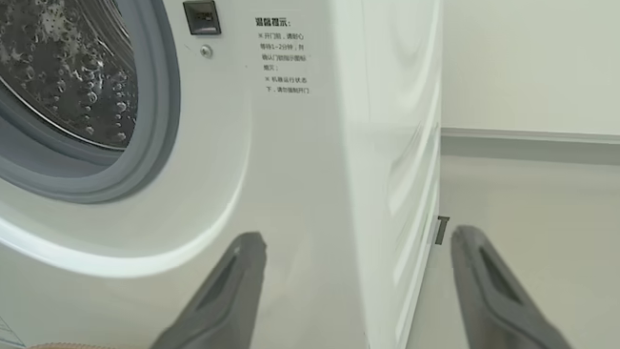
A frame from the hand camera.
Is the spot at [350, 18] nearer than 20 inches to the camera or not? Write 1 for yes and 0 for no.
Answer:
1
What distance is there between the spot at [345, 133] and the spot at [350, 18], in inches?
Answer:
Around 2.7 inches, point to point.
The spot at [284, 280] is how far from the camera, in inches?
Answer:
Approximately 15.9 inches.
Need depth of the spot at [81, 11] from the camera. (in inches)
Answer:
Depth: 25.4 inches.
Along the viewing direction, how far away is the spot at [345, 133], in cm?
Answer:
Maybe 30.3 centimeters.
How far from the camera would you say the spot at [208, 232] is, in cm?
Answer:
About 42.1 centimeters.
